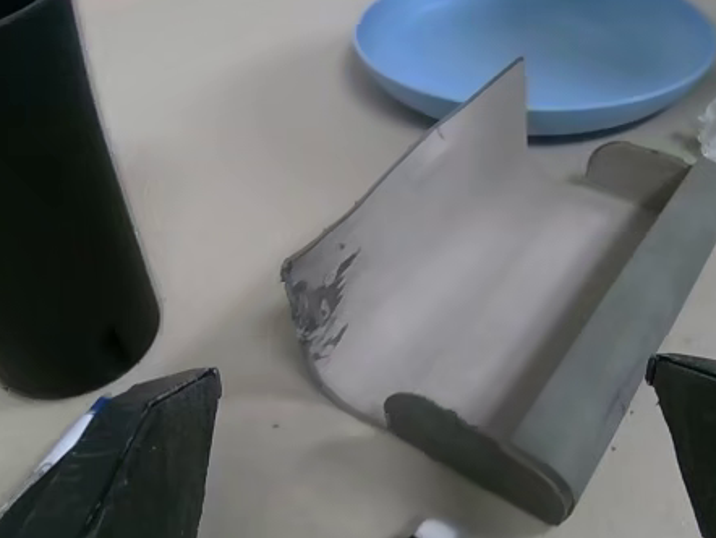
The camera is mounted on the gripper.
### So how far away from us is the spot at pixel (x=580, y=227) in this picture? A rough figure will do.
Looks like 23 cm.

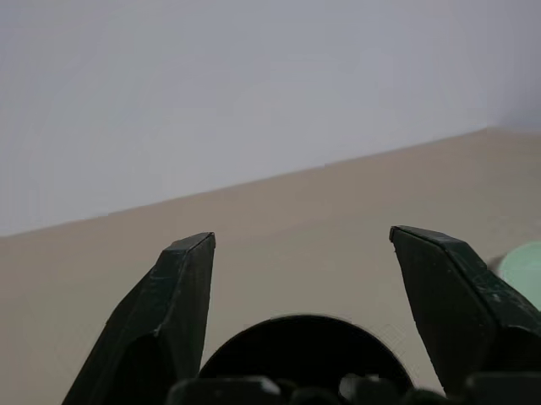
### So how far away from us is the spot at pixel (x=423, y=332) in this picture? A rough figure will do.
Looks like 8 cm.

